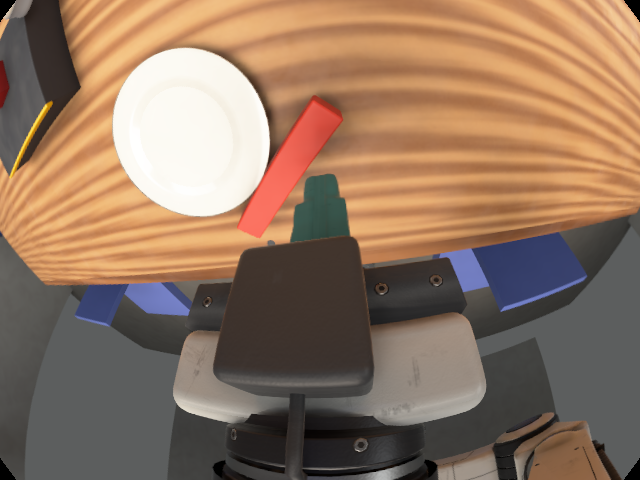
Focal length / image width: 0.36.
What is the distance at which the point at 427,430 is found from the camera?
140.28 inches

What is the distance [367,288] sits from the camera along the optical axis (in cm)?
6.9

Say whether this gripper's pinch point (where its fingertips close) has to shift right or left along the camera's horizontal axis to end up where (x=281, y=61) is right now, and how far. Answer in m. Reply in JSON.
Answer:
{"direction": "left", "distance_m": 0.033}

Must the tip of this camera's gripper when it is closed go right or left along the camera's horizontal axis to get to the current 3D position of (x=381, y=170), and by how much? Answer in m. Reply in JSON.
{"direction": "right", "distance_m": 0.057}

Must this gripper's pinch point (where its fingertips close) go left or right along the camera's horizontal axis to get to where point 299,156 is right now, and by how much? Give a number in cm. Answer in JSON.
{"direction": "left", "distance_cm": 1.9}

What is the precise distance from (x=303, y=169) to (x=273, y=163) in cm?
2.5

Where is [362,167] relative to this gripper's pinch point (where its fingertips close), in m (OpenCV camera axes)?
(0.038, -0.037, 0.059)

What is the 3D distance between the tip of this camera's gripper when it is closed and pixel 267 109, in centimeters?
9.4

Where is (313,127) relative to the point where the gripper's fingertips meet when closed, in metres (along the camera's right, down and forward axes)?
(-0.007, -0.052, 0.006)

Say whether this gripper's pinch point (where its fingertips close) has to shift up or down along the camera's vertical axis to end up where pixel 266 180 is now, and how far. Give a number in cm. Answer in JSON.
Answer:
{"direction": "up", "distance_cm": 1.9}

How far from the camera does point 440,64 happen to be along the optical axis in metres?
0.137

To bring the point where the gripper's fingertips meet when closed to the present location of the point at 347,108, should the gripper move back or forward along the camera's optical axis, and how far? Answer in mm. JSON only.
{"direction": "forward", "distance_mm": 19}

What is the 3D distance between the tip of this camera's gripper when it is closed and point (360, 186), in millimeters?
87

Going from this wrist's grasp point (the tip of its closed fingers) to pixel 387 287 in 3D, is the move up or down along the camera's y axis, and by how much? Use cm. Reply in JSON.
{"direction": "down", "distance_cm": 4.7}

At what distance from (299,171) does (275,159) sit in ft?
0.074

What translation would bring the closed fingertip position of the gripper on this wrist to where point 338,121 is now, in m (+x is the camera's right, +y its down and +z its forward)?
(0.011, -0.055, 0.002)

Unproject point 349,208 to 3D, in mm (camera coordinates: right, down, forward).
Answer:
(32, -34, 250)

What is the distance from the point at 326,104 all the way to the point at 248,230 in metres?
0.145

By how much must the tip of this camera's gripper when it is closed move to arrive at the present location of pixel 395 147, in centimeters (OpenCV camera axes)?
(6.8, -5.4, 4.3)

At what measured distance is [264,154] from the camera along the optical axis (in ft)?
0.631
